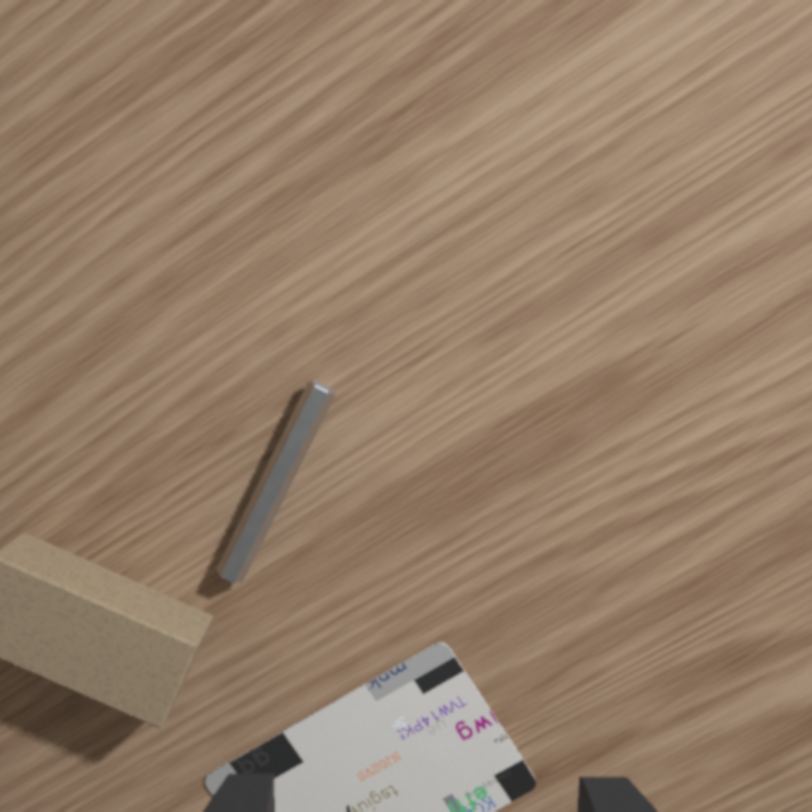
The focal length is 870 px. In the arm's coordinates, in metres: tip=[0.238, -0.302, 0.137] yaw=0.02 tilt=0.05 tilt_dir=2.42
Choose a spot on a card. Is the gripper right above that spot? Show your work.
Card: pixel (394, 748)
Going straight down, the gripper lands at: (414, 568)
Error right in the image ≈ -0.005 m
Error up in the image ≈ -0.056 m
Image right, in the arm's axes = (cos(yaw), sin(yaw)) = (cos(0.02), sin(0.02)) = (1.000, 0.020)
Image up, in the arm's axes = (-sin(yaw), cos(yaw)) = (-0.020, 1.000)
Move = error right × image right + error up × image up = -0.005 × (1.000, 0.020) + (-0.056) × (-0.020, 1.000) = (-0.004, -0.056) m
New position = tip + move = (0.238, -0.302) + (-0.004, -0.056) = (0.234, -0.358) m
Distance to move = √((-0.004)² + (-0.056)²) = 0.056 m
Lined up (within 0.02 m)? 0.056 ≥ 0.02, so no
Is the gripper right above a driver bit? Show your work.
Driver bit: pixel (275, 481)
Going straight down, the gripper lands at: (414, 568)
Error right in the image ≈ -0.037 m
Error up in the image ≈ 0.027 m
Image right, in the arm's axes = (cos(yaw), sin(yaw)) = (cos(0.02), sin(0.02)) = (1.000, 0.020)
Image up, in the arm's axes = (-sin(yaw), cos(yaw)) = (-0.020, 1.000)
Move = error right × image right + error up × image up = -0.037 × (1.000, 0.020) + 0.027 × (-0.020, 1.000) = (-0.038, 0.026) m
New position = tip + move = (0.238, -0.302) + (-0.038, 0.026) = (0.200, -0.276) m
Distance to move = √((-0.038)² + 0.026²) = 0.046 m
Lined up (within 0.02 m)? 0.046 ≥ 0.02, so no
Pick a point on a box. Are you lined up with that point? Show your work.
Box: pixel (86, 629)
Going straight down, the gripper lands at: (414, 568)
Error right in the image ≈ -0.088 m
Error up in the image ≈ -0.011 m
Image right, in the arm's axes = (cos(yaw), sin(yaw)) = (cos(0.02), sin(0.02)) = (1.000, 0.020)
Image up, in the arm's axes = (-sin(yaw), cos(yaw)) = (-0.020, 1.000)
Move = error right × image right + error up × image up = -0.088 × (1.000, 0.020) + (-0.011) × (-0.020, 1.000) = (-0.088, -0.013) m
New position = tip + move = (0.238, -0.302) + (-0.088, -0.013) = (0.150, -0.315) m
Distance to move = √((-0.088)² + (-0.013)²) = 0.089 m
Lined up (within 0.02 m)? 0.089 ≥ 0.02, so no
